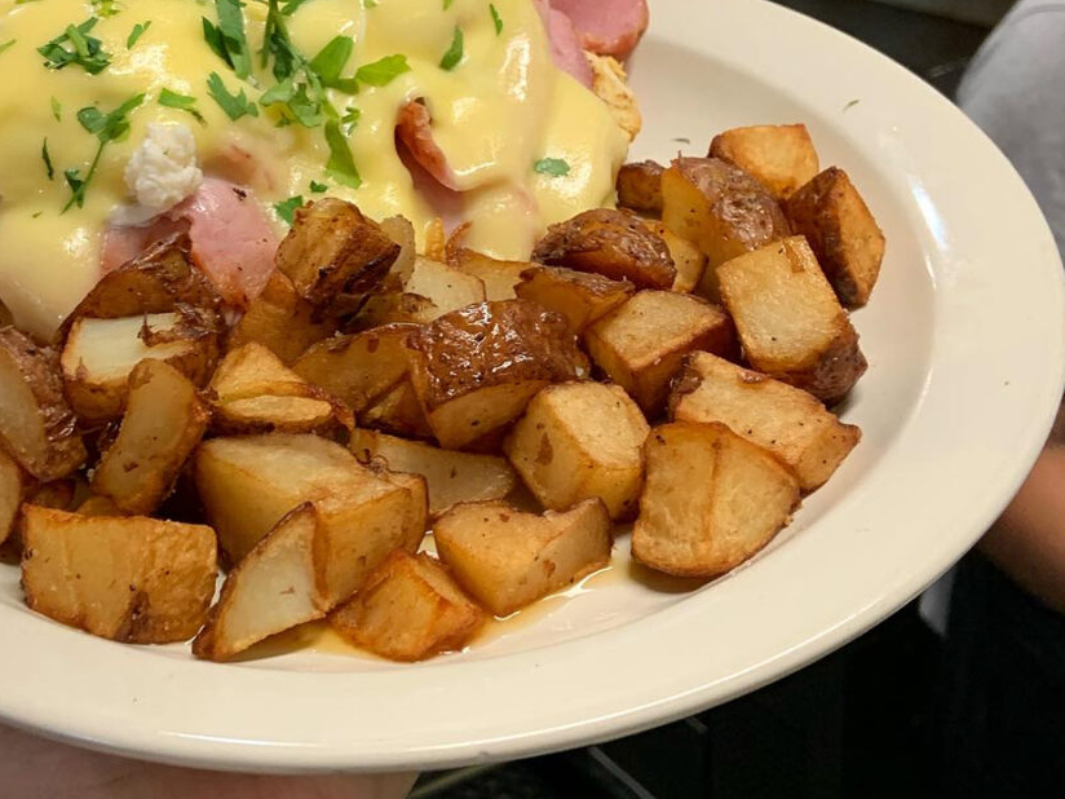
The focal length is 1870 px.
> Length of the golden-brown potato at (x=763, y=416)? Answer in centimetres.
The longest measurement of the golden-brown potato at (x=763, y=416) is around 3.5 cm.
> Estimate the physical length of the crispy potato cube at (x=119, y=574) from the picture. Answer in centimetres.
In real life, the crispy potato cube at (x=119, y=574) is about 3.4 cm long.
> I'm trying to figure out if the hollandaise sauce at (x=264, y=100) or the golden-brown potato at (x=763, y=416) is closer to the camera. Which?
In the depth comparison of the hollandaise sauce at (x=264, y=100) and the golden-brown potato at (x=763, y=416), the closer one is the golden-brown potato.
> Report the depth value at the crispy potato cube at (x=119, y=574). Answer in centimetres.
Looking through the camera, the crispy potato cube at (x=119, y=574) is about 32.5 cm away.
